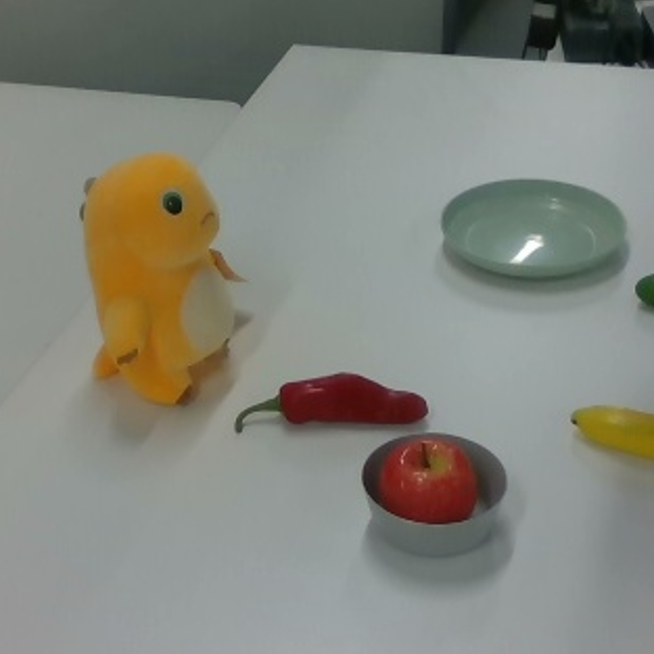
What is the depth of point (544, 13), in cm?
95.5
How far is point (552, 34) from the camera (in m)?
0.964
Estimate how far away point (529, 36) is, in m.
0.973
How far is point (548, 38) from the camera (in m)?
0.961
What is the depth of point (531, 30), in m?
0.962
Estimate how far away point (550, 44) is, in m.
0.969
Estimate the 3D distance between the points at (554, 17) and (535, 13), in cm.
1.5
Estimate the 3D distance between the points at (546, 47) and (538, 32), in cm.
1.5
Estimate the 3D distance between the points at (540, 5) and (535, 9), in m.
0.005
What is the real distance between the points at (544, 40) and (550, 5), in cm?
2.8
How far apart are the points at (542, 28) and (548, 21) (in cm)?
0.7
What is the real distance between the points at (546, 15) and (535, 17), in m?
0.008
